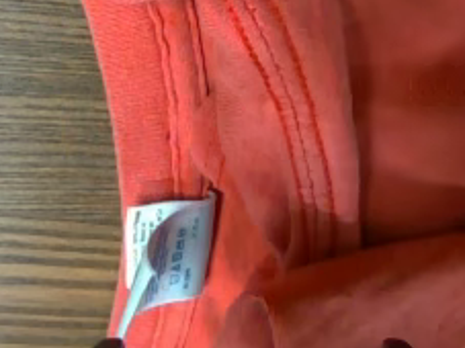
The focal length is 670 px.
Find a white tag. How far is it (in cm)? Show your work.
Position in the image: (168, 226)
Opposite edges: (125, 262), (205, 267)
Apparent size = √((205 − 125)² + (267 − 262)²) = 80 px
Real size ≈ 2.1 cm
Depth = focal length × real size ÷ apparent size = 670 × 2.1 ÷ 80 = 17.6 cm
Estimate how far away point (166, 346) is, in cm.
19.2
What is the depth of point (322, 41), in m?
0.157
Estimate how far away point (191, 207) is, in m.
0.172
